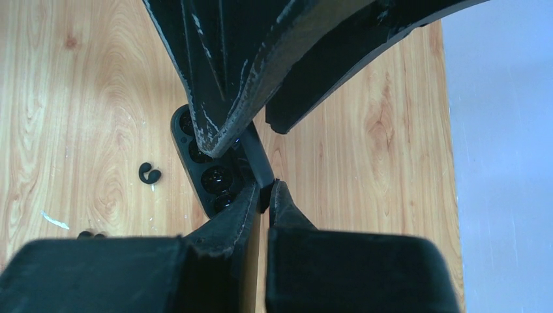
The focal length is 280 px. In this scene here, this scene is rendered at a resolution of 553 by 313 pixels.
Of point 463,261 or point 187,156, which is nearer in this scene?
point 187,156

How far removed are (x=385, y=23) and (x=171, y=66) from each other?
330 mm

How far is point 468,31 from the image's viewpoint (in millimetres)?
474

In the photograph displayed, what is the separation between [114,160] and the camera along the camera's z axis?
33.4 cm

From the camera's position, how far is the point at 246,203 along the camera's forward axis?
0.350 feet

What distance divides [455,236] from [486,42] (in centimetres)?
32.4

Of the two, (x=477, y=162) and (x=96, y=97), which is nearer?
(x=96, y=97)

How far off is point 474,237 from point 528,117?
20.3cm

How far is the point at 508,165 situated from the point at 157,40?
0.53 m

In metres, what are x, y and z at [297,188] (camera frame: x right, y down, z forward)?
(0.033, 0.048, 0.400)

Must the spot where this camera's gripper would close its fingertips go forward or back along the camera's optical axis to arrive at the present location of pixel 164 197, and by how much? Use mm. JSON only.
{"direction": "forward", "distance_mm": 197}

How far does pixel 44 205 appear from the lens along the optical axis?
0.31 metres

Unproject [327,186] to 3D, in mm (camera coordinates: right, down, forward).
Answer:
(79, 46, 415)

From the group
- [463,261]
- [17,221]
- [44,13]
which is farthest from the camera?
[463,261]

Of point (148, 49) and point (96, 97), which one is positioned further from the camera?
point (148, 49)

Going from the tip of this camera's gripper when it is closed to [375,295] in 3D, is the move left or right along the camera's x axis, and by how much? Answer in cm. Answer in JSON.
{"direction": "right", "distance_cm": 1.7}

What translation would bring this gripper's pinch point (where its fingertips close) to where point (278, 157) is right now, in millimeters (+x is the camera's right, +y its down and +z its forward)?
(12, -14, 248)

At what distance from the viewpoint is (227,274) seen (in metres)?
0.05

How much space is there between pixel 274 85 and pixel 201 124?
0.143 ft

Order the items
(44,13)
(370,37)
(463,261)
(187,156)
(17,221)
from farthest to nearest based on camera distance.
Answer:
1. (463,261)
2. (44,13)
3. (17,221)
4. (187,156)
5. (370,37)

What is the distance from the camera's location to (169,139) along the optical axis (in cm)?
35.5

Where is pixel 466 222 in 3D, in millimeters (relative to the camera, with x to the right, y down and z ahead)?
(327, 115, 469)

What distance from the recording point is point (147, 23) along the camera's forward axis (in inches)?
14.26

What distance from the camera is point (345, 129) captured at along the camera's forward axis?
43.5cm

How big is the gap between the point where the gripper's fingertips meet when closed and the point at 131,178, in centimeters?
25.1

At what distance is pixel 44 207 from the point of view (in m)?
0.31

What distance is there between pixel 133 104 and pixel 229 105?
305 mm
